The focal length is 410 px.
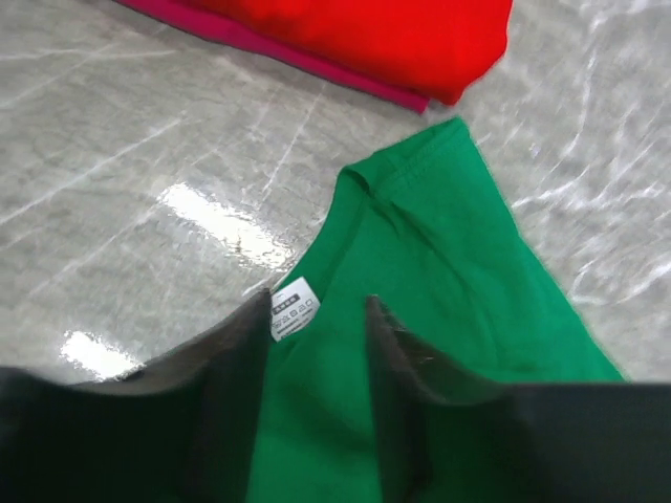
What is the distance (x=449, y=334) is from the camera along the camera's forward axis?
9.24 inches

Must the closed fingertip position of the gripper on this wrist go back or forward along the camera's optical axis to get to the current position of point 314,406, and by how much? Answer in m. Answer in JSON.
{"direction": "forward", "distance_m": 0.061}

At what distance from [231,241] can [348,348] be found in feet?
0.283

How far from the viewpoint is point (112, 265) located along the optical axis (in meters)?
0.211

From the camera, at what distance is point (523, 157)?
0.270 meters

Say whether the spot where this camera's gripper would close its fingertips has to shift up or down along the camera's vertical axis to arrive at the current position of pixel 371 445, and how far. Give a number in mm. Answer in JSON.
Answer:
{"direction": "down", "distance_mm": 84}

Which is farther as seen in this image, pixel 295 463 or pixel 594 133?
pixel 594 133

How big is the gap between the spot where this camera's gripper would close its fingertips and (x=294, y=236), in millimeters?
89

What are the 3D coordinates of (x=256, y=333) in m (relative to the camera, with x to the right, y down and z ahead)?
(-0.022, 0.023, 0.116)

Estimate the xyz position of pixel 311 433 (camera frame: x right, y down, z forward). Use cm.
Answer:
(-1.1, 9.3, 21.2)

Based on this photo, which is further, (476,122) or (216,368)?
(476,122)

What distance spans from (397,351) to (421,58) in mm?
171

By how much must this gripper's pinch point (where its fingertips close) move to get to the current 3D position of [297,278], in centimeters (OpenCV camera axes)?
(-1.4, -0.5, 7.6)

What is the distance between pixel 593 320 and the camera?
0.270 metres

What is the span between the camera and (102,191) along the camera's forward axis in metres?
0.213

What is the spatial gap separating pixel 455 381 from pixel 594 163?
27.7 centimetres

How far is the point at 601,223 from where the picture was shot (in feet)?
0.914

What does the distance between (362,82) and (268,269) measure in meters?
0.120

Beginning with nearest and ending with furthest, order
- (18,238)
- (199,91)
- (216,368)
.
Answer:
(216,368), (18,238), (199,91)

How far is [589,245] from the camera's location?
27.5 cm

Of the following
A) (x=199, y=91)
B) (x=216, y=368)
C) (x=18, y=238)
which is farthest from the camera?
(x=199, y=91)

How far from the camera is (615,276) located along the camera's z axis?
0.909ft

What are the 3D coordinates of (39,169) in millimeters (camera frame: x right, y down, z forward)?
(-151, -44, 208)

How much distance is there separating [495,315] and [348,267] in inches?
3.37

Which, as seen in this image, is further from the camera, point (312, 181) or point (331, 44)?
point (312, 181)

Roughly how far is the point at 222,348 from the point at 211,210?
0.478 feet

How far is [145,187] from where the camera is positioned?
0.716 ft
